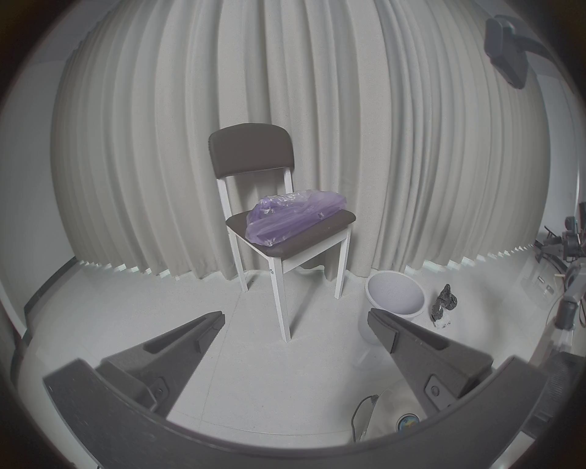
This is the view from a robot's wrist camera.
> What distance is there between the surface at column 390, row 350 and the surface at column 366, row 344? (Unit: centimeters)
63.0 cm
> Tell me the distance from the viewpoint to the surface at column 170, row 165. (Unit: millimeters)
It's 607 mm away.
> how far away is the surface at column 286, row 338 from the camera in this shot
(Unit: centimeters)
Roughly 55.0 cm from the viewpoint.
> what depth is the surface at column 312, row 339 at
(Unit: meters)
Depth: 0.556 m.
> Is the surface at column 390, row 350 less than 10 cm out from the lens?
yes
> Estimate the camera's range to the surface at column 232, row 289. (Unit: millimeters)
It's 825 mm away.
